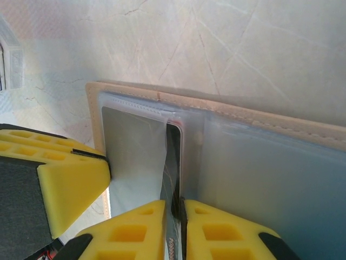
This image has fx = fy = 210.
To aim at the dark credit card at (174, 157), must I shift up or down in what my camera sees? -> up
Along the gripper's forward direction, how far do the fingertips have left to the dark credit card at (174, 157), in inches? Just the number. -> 0.4
